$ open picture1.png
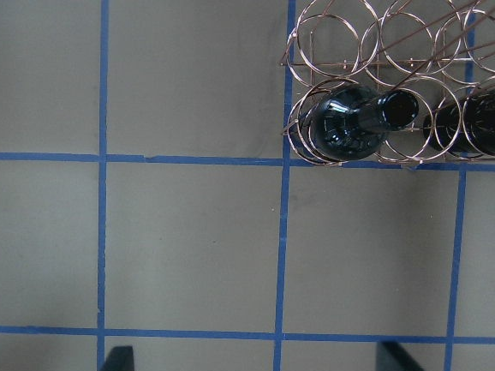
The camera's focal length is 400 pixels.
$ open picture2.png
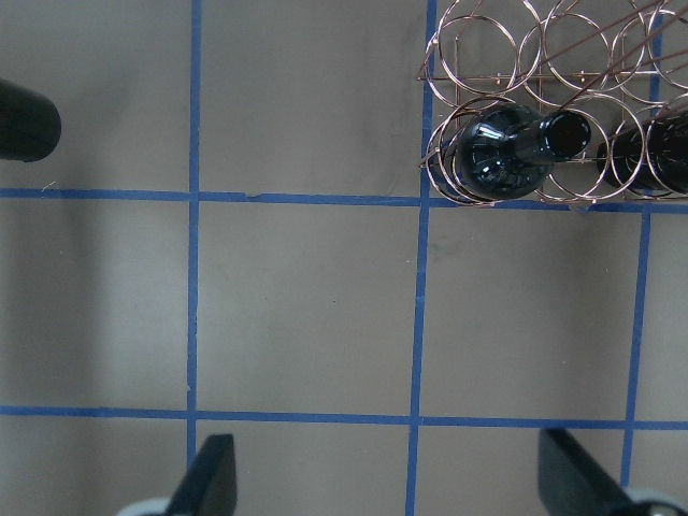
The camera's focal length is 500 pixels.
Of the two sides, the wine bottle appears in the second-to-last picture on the right.
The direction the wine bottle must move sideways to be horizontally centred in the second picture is left.
